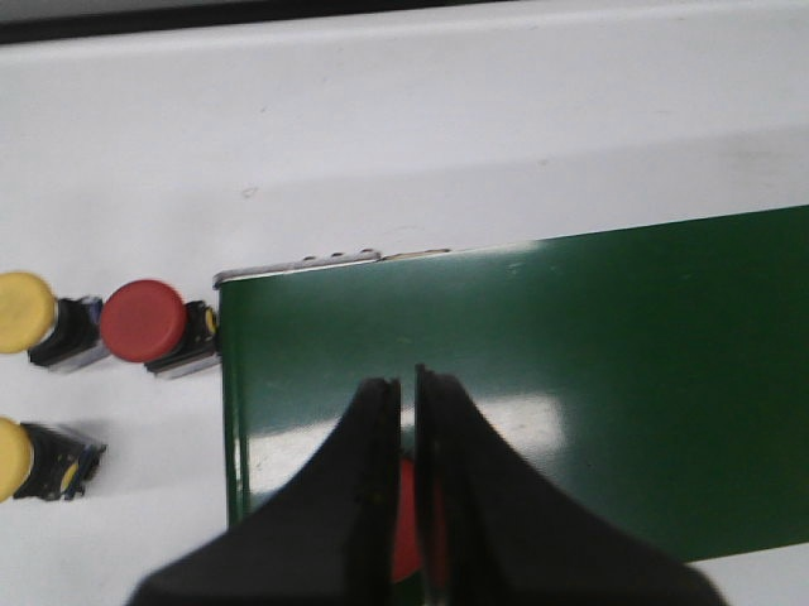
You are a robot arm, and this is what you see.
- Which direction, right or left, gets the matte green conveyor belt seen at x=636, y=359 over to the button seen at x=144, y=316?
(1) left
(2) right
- 1
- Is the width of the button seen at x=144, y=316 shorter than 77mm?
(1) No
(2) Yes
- 2
